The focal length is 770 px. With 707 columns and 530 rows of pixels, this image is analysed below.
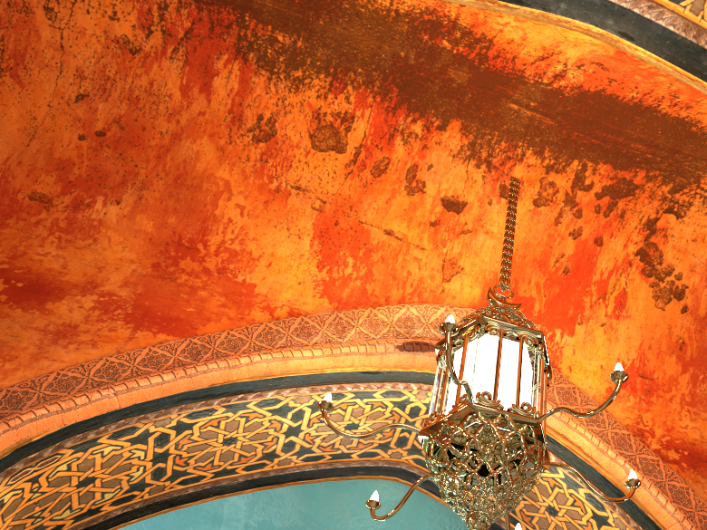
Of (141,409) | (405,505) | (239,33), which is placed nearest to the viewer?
(141,409)

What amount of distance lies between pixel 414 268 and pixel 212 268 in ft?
3.58

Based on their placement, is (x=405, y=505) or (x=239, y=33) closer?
(x=239, y=33)

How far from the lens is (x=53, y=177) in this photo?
4.55 meters

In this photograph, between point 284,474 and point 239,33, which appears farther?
point 284,474

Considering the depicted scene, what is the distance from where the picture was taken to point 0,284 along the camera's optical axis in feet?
13.8

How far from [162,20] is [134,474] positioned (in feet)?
7.73

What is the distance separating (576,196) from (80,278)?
2688mm

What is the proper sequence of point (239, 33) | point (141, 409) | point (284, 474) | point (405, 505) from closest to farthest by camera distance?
point (141, 409) → point (239, 33) → point (284, 474) → point (405, 505)

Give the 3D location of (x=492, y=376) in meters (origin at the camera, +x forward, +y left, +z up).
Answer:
(2.83, -0.52, -0.41)

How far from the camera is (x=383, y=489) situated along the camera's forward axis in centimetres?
528

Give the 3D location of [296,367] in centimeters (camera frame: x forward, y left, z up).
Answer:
(415, 27, -53)

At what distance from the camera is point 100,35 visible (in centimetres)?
451

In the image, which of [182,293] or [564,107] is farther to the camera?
[182,293]

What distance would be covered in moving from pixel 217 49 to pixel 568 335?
2.53 meters

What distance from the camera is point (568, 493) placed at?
4274mm

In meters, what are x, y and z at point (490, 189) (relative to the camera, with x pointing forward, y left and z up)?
(4.50, -0.79, 0.44)

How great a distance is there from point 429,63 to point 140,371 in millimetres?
2071

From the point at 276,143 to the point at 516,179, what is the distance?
1360 millimetres

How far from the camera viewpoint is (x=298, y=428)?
4552 millimetres

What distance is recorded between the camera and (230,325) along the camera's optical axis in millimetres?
4299

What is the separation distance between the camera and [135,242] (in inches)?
176

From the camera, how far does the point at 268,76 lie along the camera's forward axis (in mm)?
4437
